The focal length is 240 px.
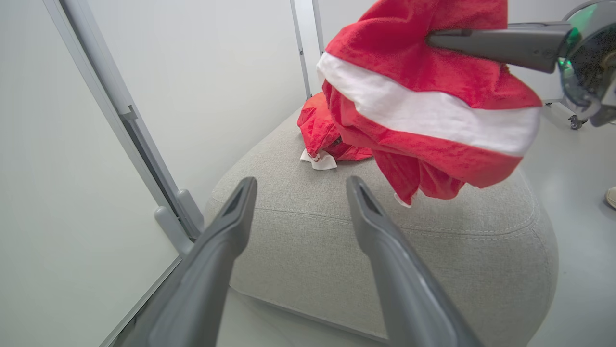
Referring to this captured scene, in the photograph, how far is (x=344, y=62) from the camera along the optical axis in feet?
0.591

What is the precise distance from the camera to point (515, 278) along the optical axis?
247 millimetres

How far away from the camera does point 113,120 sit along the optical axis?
518 millimetres

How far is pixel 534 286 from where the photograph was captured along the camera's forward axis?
0.812 feet

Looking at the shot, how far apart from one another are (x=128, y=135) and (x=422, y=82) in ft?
2.093

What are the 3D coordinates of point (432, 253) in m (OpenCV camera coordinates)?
(0.146, 0.103, 0.274)

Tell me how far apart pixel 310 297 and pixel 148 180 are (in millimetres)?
496

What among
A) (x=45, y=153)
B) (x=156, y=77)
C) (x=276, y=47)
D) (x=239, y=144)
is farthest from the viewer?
(x=276, y=47)

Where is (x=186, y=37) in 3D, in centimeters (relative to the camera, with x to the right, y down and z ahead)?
(-36.3, -38.0, 68.4)

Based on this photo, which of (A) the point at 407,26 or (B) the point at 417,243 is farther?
(B) the point at 417,243

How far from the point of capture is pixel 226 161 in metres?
0.858

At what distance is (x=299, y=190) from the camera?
37.4cm

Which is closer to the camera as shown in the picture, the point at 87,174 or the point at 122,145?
the point at 87,174

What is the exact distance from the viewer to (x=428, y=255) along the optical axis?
0.275 meters

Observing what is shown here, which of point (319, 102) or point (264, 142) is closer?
point (319, 102)

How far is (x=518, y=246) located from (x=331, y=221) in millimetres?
213

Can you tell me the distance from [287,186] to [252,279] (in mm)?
198

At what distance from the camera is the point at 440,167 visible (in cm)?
16.1

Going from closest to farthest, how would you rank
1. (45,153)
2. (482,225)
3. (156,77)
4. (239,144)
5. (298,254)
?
(482,225), (298,254), (45,153), (156,77), (239,144)

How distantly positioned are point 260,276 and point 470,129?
39.7 centimetres

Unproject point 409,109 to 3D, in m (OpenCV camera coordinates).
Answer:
(0.075, -0.042, 0.174)

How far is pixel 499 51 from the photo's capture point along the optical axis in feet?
0.482

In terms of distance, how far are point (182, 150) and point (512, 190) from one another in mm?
746
